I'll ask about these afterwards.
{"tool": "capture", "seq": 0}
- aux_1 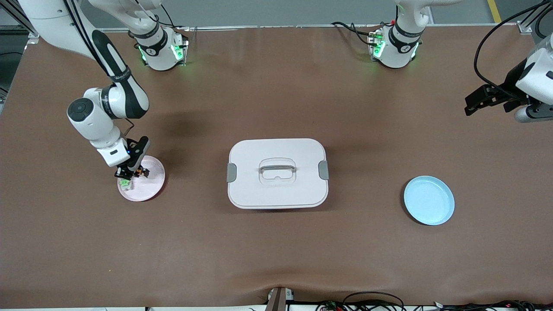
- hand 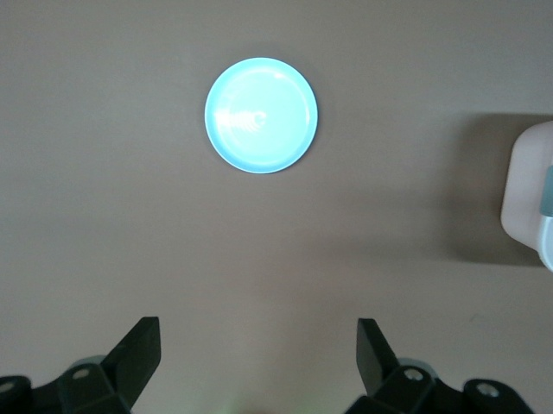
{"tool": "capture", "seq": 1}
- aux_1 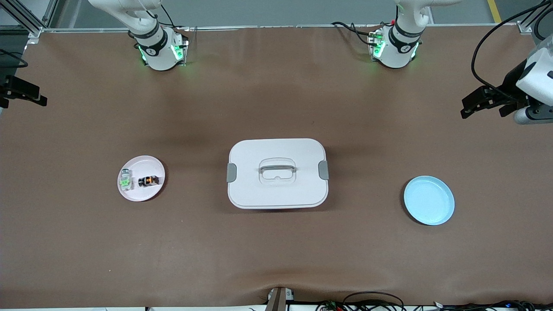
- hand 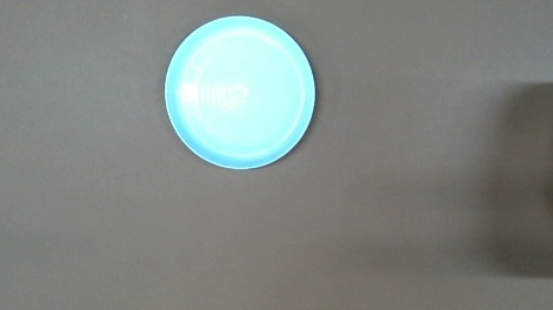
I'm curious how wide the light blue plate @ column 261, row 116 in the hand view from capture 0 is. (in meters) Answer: 0.188
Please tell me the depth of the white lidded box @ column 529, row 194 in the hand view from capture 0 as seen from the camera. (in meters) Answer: 0.484
